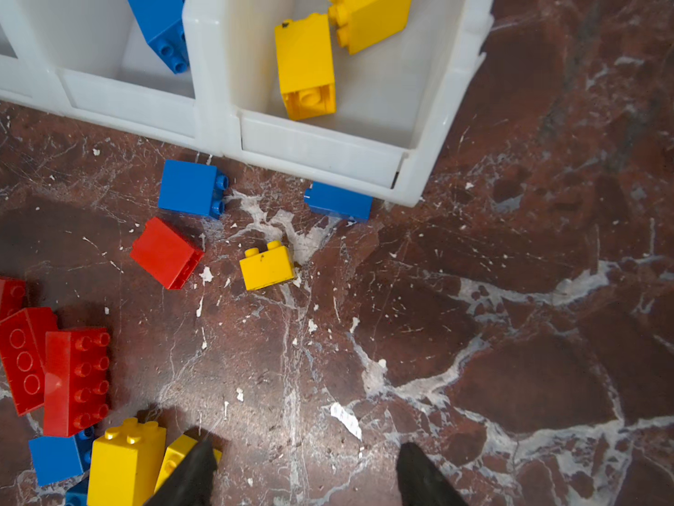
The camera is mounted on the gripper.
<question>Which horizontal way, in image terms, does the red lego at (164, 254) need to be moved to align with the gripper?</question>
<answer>right</answer>
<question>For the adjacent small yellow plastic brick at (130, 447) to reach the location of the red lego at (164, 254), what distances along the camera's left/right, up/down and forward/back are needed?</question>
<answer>right 14 millimetres, up 115 millimetres and forward 17 millimetres</answer>
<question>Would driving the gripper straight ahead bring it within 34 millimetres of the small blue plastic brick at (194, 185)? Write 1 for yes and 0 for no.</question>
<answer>0</answer>
